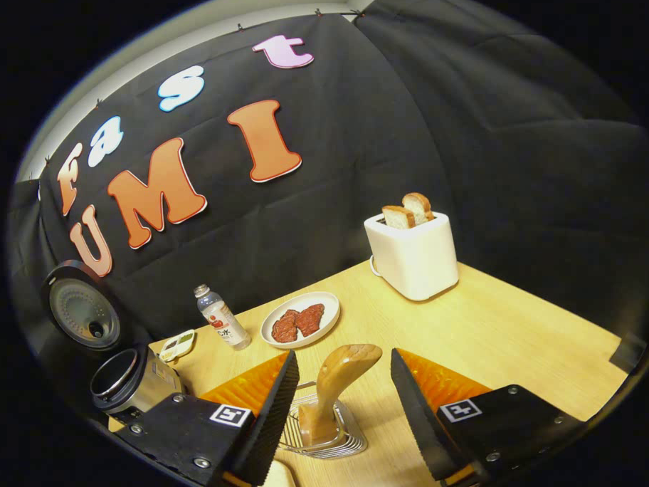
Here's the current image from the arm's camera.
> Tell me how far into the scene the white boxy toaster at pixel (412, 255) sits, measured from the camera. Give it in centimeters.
37.0
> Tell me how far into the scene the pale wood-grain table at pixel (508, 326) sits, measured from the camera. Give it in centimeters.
24.1
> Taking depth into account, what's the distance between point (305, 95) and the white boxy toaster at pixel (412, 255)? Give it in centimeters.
65.6
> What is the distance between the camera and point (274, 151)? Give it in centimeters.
63.1
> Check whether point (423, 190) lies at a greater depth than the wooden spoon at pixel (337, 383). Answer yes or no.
yes
